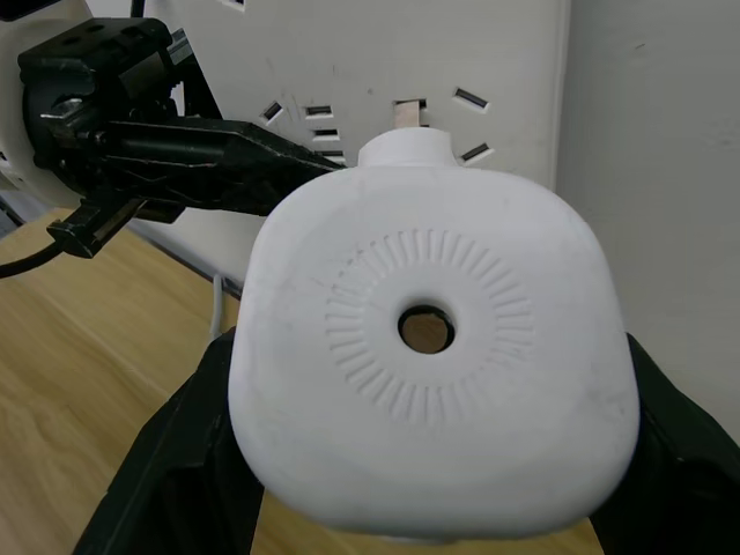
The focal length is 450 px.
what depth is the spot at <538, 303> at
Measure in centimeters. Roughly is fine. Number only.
7
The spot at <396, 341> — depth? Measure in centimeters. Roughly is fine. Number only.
6
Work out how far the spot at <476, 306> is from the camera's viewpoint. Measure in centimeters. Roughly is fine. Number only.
7
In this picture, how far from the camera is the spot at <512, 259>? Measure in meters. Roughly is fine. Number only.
0.07
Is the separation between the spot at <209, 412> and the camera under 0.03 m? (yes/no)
no
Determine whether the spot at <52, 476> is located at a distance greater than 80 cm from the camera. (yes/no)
no
